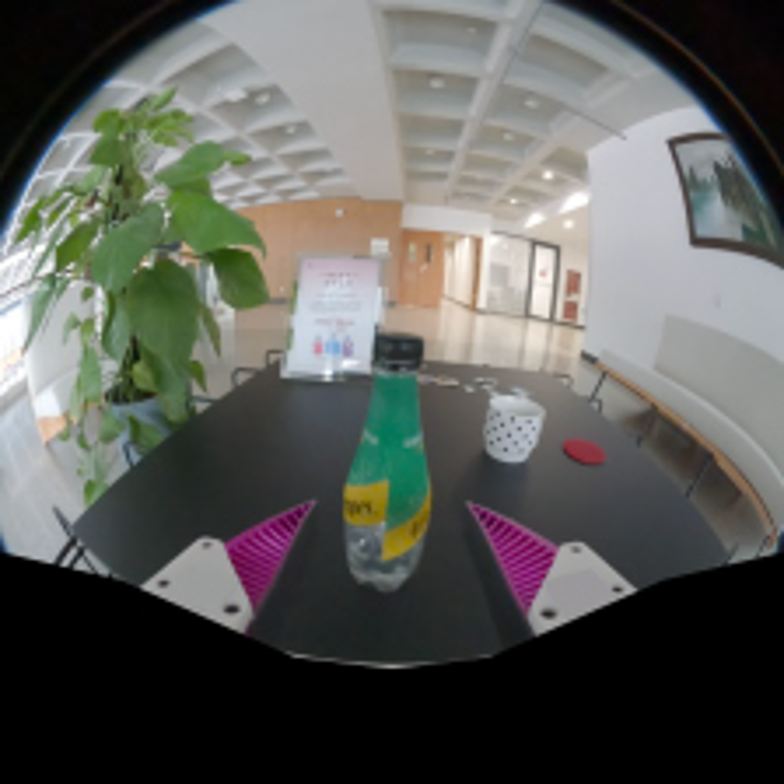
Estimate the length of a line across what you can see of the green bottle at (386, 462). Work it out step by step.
Real span ≈ 4.4 cm
Endpoints: (355, 462), (425, 462)
Span in the image = 425 - 355 = 70 px
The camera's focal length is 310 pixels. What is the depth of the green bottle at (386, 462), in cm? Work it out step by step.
Depth = focal length * real span / span in the image = 310 * 4.4 / 70 = 19.5 cm
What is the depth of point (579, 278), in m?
7.066
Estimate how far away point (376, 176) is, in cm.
487.9
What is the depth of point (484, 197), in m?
5.970
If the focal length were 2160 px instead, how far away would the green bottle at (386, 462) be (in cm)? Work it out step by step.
Depth = focal length * real span / span in the image = 2160 * 4.4 / 70 = 135.8 cm
